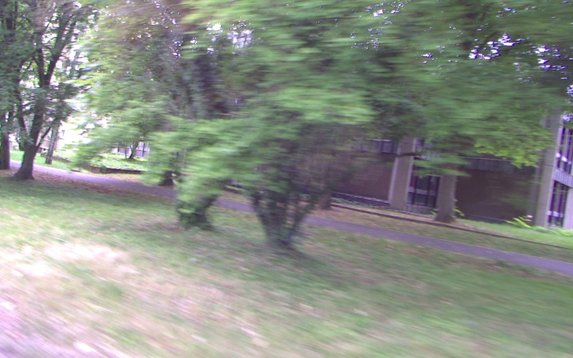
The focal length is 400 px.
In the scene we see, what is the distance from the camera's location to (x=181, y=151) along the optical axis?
4.56m

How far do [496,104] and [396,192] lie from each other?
17173mm

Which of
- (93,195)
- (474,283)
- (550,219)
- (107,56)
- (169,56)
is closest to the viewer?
(169,56)

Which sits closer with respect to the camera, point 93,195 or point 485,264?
point 485,264

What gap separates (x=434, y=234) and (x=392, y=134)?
4.01m

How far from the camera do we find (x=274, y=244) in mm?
7447

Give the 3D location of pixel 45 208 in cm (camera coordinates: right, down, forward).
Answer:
(-536, 64, 854)

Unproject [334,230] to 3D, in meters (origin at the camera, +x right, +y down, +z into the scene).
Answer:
(1.30, 1.38, 11.41)

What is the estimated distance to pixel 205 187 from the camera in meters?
4.50

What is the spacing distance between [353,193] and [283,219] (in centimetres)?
1662

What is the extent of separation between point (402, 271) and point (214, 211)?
432 centimetres

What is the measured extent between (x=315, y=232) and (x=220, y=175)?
24.2 feet

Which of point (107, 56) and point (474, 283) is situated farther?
point (474, 283)

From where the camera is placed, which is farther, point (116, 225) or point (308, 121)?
point (116, 225)

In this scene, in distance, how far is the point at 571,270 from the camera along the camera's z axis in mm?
10358

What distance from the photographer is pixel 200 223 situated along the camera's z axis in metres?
9.22

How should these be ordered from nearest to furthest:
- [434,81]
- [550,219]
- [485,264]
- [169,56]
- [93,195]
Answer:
[434,81] → [169,56] → [485,264] → [93,195] → [550,219]

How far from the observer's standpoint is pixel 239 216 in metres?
11.9

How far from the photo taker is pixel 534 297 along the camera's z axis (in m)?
7.07

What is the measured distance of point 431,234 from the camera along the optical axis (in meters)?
14.7

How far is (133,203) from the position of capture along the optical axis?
11804 mm

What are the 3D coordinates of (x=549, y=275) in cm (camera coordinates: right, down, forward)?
(564, 199, 925)

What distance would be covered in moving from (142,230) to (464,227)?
13167 millimetres
